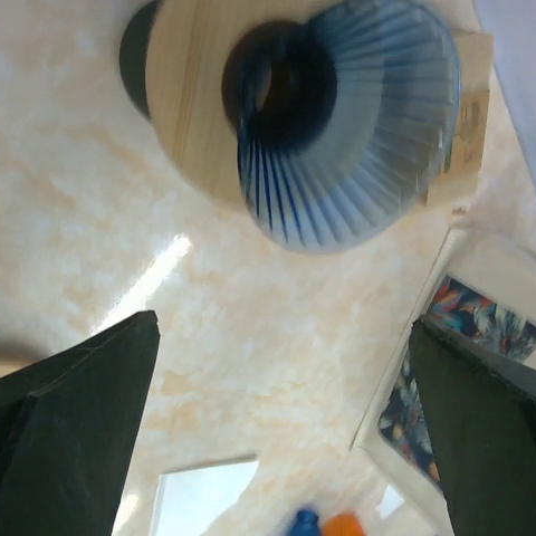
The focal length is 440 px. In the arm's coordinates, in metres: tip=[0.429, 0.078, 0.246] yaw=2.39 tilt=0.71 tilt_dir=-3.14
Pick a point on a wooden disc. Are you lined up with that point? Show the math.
Wooden disc: pixel (197, 34)
Where the gripper would land if lowered vertically: (127, 194)
Offset right in the picture ~ 0.006 m
Offset up in the picture ~ 0.095 m
Picture right, in the arm's axes = (cos(yaw), sin(yaw)) = (cos(2.39), sin(2.39)) = (-0.731, 0.683)
Picture up, in the arm's axes = (-sin(yaw), cos(yaw)) = (-0.683, -0.731)
Move = offset right * picture right + offset up * picture up = 0.006 * (-0.731, 0.683) + 0.095 * (-0.683, -0.731) = (-0.069, -0.065) m
New position = tip + move = (0.429, 0.078) + (-0.069, -0.065) = (0.360, 0.013) m
Length of the move = sqrt((-0.069)**2 + (-0.065)**2) = 0.095 m
Lined up (within 0.02 m)? 0.095 >= 0.02, so no
